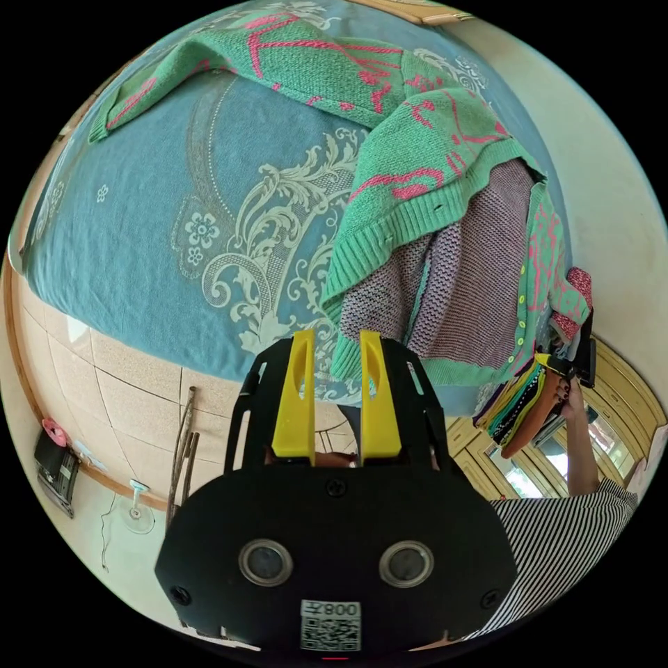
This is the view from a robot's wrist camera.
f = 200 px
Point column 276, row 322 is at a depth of 21.5 centimeters.
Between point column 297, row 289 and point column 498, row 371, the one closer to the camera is point column 297, row 289.
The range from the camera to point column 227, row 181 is 13.3 centimeters.
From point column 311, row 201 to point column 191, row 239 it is 12.6 centimeters.
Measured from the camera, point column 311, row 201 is 16.8 centimeters away.
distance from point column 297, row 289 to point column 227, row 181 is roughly 13.5 centimeters
